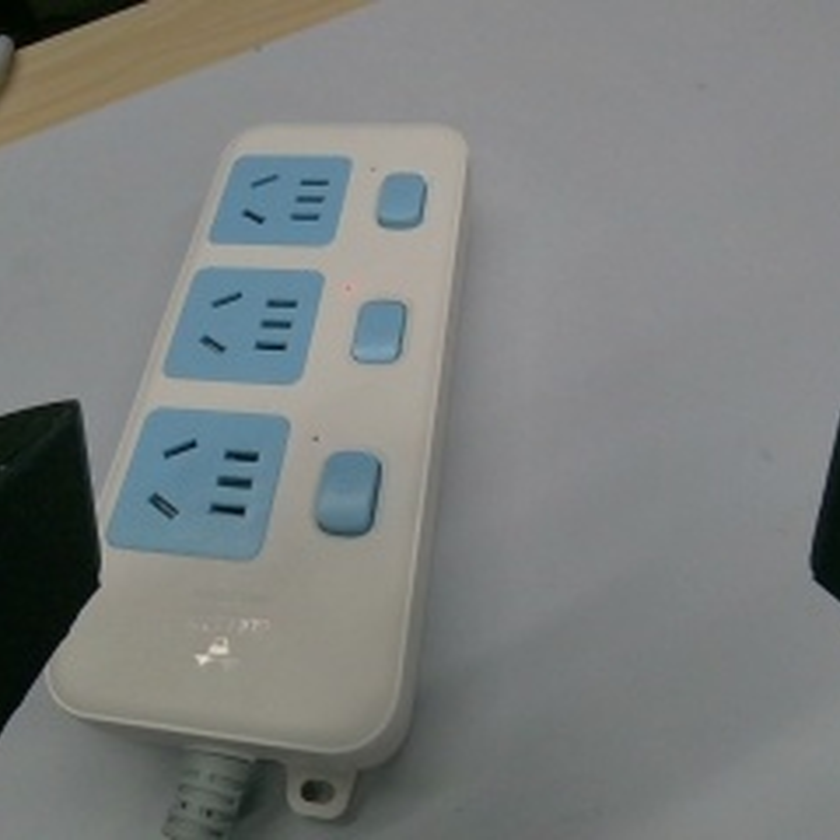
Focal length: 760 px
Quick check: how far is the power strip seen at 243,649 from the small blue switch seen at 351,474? 4.0 centimetres
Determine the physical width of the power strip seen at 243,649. 7.2 centimetres
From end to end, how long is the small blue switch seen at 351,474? 1.7 centimetres
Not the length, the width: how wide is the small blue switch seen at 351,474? 1.1 centimetres
